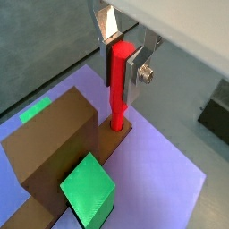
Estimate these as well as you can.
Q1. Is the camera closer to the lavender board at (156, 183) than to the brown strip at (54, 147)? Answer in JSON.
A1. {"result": false}

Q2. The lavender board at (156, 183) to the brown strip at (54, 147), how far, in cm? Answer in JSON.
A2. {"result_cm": 12.3}

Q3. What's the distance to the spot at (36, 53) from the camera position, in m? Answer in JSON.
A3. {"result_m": 0.294}

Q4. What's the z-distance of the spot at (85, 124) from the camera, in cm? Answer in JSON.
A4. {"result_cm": 10.3}

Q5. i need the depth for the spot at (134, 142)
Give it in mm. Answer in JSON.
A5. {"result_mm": 187}

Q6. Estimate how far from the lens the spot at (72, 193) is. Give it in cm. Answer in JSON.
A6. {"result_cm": 10.2}

